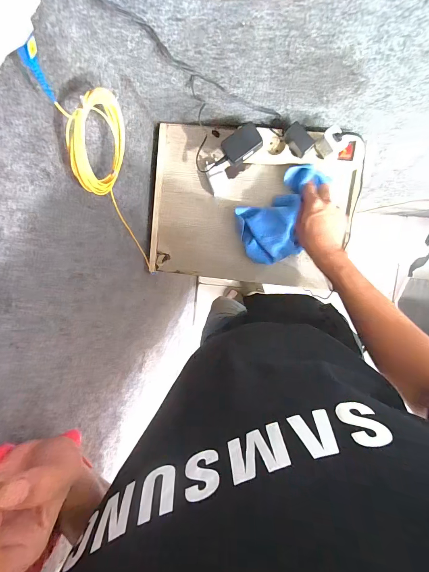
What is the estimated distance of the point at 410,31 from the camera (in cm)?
29.0

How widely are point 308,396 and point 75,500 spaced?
26.2 cm

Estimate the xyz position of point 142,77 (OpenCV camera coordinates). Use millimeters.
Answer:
(-103, -299, 410)

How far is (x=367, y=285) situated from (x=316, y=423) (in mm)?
292

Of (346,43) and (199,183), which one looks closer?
(346,43)

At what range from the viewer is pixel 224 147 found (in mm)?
506

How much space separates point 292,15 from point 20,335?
410 millimetres

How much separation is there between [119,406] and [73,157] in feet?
1.497

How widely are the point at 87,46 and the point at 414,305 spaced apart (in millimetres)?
1506

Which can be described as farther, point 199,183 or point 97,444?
point 199,183

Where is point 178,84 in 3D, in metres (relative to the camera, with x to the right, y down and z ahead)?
(-0.054, -0.300, 0.427)

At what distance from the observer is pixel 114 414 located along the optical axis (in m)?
0.537

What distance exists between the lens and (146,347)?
696 millimetres

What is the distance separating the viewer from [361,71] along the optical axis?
0.360 metres

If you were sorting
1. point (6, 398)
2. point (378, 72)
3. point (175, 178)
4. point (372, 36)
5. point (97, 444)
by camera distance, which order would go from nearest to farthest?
point (6, 398) < point (372, 36) < point (378, 72) < point (97, 444) < point (175, 178)

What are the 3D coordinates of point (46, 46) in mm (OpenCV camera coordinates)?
(-156, -223, 267)

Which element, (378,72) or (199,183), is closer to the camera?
(378,72)

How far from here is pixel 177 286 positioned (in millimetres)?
971

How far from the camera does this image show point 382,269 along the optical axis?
147.8cm

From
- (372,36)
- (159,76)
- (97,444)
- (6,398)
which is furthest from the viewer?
(97,444)

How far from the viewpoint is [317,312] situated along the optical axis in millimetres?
557

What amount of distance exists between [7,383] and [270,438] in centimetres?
24.2

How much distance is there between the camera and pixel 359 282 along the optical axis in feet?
1.470
